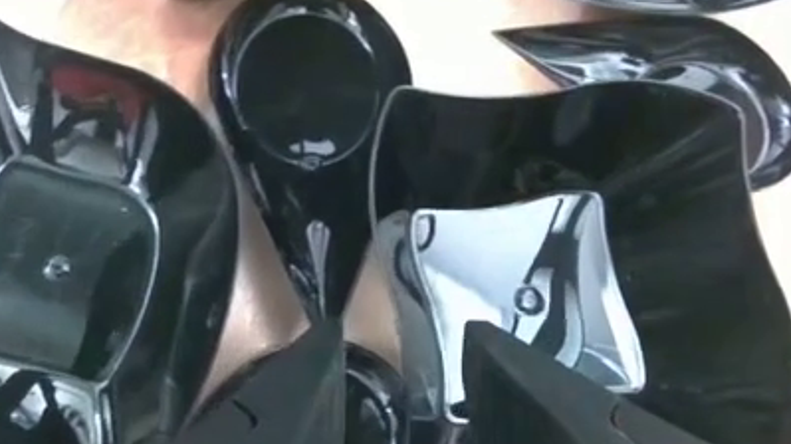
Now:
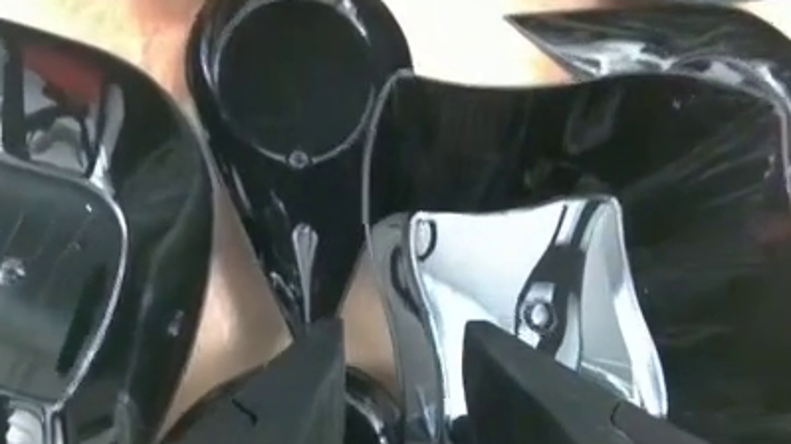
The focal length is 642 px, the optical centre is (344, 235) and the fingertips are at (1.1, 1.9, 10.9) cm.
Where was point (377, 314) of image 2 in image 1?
[384, 300]
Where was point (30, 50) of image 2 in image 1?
[69, 70]
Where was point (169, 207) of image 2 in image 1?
[200, 206]
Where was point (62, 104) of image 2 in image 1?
[101, 118]
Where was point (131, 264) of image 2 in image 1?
[168, 260]
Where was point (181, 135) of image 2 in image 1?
[208, 144]
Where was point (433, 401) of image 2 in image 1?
[435, 383]
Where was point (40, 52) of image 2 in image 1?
[78, 71]
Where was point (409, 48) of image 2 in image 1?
[407, 60]
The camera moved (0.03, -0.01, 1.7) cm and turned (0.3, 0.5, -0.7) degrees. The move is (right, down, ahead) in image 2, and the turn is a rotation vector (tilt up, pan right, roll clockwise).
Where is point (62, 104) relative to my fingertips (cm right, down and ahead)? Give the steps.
Match in image 1: (101, 118)
Lens distortion: small
With the camera's turn undone = (101, 118) rotated by (-0.3, -0.5, 0.7) degrees = (96, 118)
Shift in x = 96 − 62 = 34 px
Pixels from centre = 96 − 344 = -248 px
Depth = (focal length × move right − pixels from centre × move ahead) / shift = (642 × 0.03 − (-248) × 1.7) / 34 = (19.26 − (-421.6)) / 34 = 440.86 / 34 = 13.0 cm
Right of the camera = (x − centre x) × depth / focal length = (62 − 344) × 13.0 / 642 = -5.7 cm
Down from the camera = (y − centre y) × depth / focal length = (104 − 235) × 13.0 / 642 = -2.7 cm
Offset = (right, down, depth) − fingertips = (-5.7, -2.7, 13.0) − (1.1, 1.9, 10.9) = (-6.8, -4.6, 2.1) cm
Between the fingers? no
